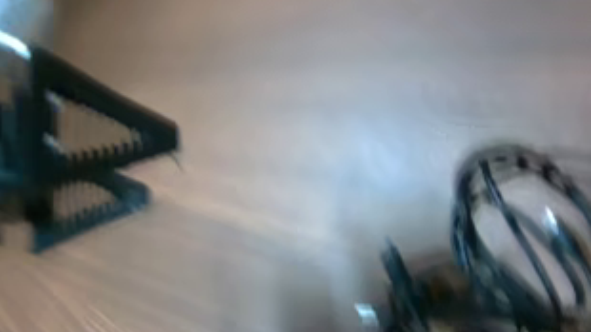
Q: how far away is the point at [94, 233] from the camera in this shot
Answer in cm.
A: About 62.9 cm.
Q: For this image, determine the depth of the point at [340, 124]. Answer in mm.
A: About 465 mm.
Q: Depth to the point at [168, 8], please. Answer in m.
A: About 0.706 m.
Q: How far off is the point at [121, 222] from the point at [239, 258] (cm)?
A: About 18.3 cm.
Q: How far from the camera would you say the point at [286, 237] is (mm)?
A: About 457 mm.
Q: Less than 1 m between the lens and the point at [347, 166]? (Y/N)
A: Y.
